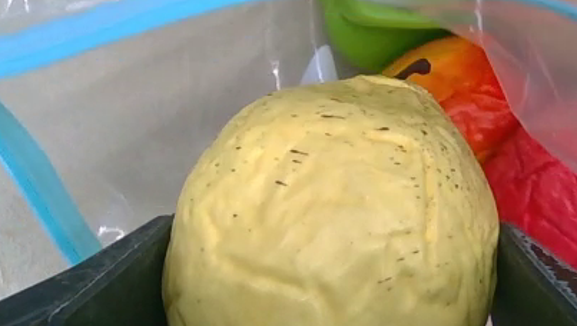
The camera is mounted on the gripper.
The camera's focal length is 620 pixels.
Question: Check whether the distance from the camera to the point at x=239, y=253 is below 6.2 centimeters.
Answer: Nope.

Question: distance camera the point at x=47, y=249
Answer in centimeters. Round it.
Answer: 21 centimeters.

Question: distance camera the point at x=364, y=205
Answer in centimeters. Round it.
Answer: 11 centimeters.

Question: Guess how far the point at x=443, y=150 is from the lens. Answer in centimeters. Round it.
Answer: 12 centimeters.

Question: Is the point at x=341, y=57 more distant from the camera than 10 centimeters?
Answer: Yep.

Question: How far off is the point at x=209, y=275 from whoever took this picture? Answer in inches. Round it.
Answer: 5 inches.

